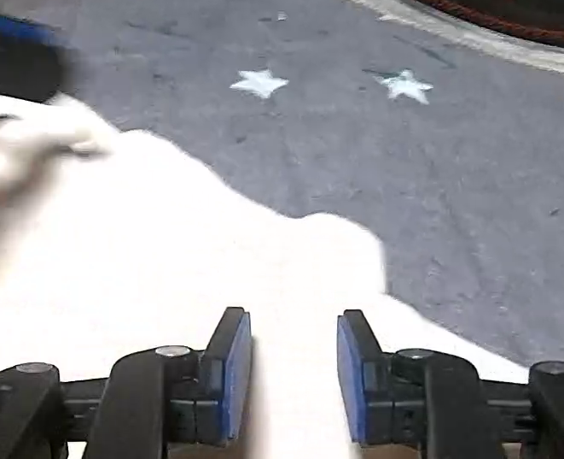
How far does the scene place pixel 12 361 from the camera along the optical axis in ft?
0.57

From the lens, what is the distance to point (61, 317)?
188 mm

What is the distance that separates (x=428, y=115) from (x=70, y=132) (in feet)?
0.50

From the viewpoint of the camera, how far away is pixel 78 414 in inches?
3.59

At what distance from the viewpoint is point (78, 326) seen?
0.18m

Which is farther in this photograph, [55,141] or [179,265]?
[55,141]

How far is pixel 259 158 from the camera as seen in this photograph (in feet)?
0.80

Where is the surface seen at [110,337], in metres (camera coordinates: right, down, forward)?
(-0.049, 0.031, 0.176)

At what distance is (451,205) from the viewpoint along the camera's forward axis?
0.745ft

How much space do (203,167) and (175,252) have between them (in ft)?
0.15

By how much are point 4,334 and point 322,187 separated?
123 mm

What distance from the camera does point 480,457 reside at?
0.07 m

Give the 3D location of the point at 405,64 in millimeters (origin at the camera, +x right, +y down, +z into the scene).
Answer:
(59, -78, 293)

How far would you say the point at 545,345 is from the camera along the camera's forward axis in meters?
0.18

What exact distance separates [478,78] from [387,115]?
0.06 meters

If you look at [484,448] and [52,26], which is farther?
[52,26]

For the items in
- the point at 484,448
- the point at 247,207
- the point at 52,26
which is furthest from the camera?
the point at 52,26
